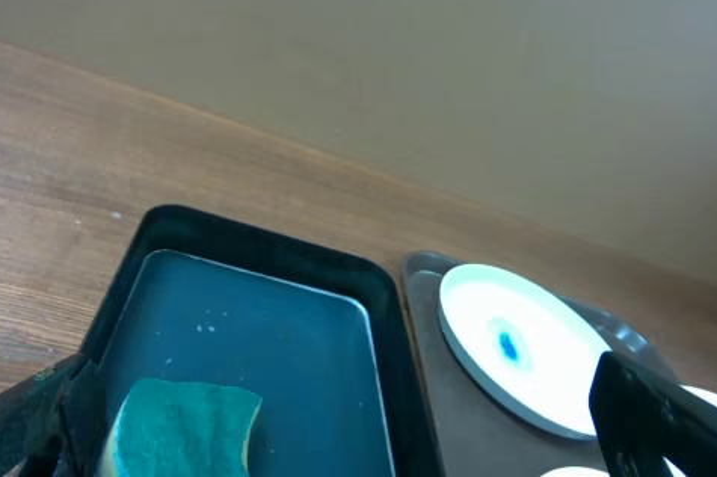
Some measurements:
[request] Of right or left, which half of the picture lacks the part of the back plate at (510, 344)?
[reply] left
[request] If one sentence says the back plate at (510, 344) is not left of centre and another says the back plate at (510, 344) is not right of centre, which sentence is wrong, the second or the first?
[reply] the second
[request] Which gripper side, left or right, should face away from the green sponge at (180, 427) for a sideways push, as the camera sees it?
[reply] right
